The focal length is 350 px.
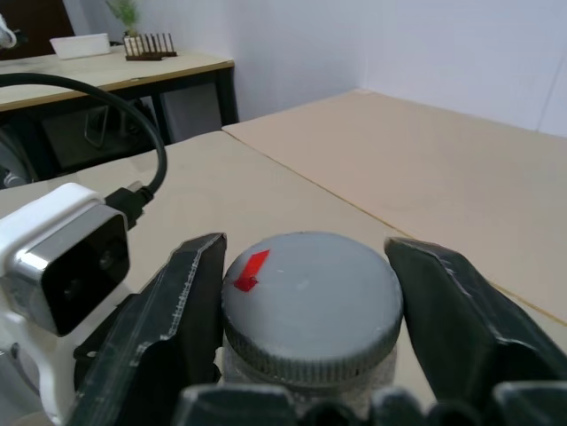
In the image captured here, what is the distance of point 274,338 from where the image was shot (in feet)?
0.24

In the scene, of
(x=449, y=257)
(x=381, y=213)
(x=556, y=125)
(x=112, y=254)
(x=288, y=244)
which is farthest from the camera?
(x=556, y=125)

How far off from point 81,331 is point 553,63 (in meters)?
0.68

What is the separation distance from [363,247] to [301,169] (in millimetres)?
423

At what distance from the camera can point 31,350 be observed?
0.13 m

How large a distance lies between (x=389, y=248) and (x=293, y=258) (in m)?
0.03

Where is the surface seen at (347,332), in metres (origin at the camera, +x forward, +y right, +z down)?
(0.076, 0.015, 0.026)

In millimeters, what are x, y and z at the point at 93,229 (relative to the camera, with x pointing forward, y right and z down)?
(122, -64, 6)

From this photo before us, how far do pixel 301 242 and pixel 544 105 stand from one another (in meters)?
0.63

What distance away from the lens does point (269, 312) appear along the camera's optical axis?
80mm

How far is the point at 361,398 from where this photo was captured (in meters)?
0.08

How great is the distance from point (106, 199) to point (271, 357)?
0.12m

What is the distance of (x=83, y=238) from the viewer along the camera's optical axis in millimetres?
118

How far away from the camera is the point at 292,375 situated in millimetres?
72

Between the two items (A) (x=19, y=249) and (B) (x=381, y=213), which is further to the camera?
(B) (x=381, y=213)

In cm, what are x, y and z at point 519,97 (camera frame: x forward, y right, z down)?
(56.8, 39.9, -19.0)

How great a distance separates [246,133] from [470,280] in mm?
626

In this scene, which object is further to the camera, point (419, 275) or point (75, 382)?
point (75, 382)

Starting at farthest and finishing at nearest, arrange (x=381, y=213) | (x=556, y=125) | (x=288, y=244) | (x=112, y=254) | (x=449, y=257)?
1. (x=556, y=125)
2. (x=381, y=213)
3. (x=112, y=254)
4. (x=288, y=244)
5. (x=449, y=257)

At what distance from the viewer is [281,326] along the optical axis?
3.04 inches

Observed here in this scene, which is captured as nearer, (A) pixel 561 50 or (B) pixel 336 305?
(B) pixel 336 305

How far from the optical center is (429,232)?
1.209ft

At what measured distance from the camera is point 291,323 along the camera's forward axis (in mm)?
77
